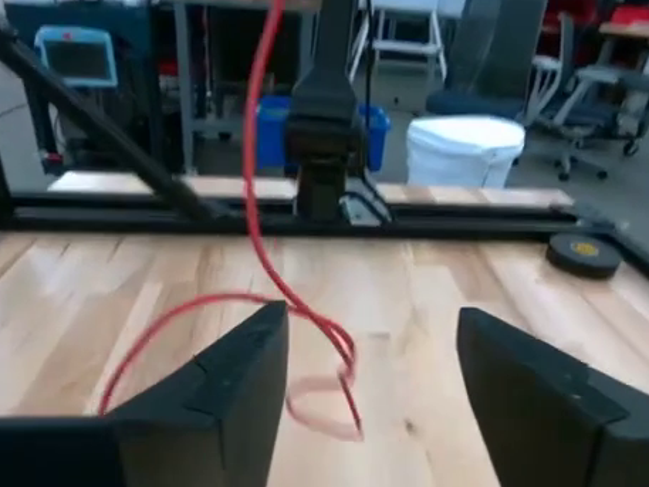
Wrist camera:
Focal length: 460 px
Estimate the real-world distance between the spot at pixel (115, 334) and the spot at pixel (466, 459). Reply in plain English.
The straight-line distance between the spot at pixel (115, 334) and the spot at pixel (466, 459) is 27.8 cm.
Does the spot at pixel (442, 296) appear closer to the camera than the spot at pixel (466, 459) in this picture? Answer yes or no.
No.
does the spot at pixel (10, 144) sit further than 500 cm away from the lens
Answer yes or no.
No.
